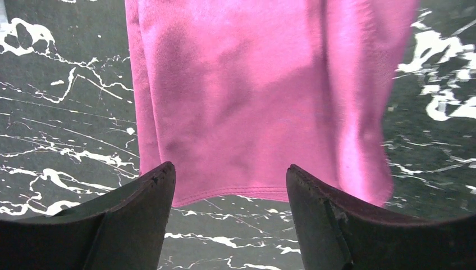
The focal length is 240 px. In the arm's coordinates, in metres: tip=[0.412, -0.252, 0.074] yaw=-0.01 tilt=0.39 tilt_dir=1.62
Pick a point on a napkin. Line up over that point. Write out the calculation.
Napkin: at (252, 101)
Spot straight below the gripper: (232, 128)
Offset right in the picture ≈ 0.016 m
Offset up in the picture ≈ 0.023 m
Picture right, in the arm's axes = (cos(yaw), sin(yaw)) = (cos(-0.01), sin(-0.01)) = (1.000, -0.010)
Picture up, in the arm's axes = (-sin(yaw), cos(yaw)) = (0.010, 1.000)
Move = offset right * picture right + offset up * picture up = 0.016 * (1.000, -0.010) + 0.023 * (0.010, 1.000) = (0.016, 0.023) m
Goal = tip + move = (0.412, -0.252) + (0.016, 0.023) = (0.428, -0.229) m
Length of the move = sqrt(0.016^2 + 0.023^2) = 0.028 m
Lined up before moving (within 0.02 m)? 0.028 >= 0.02, so no
